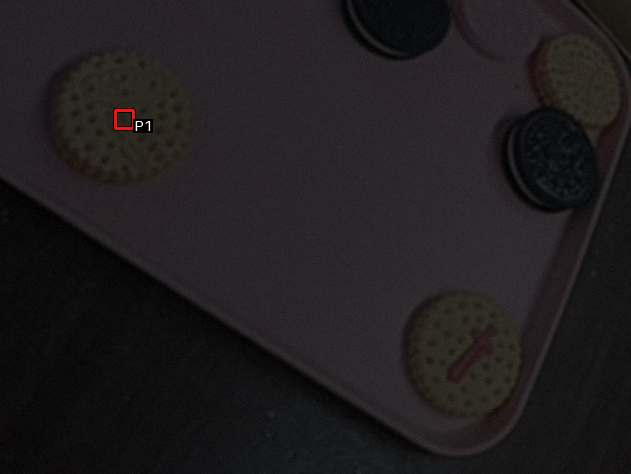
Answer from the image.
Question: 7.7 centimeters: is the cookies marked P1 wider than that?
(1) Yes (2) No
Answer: 2

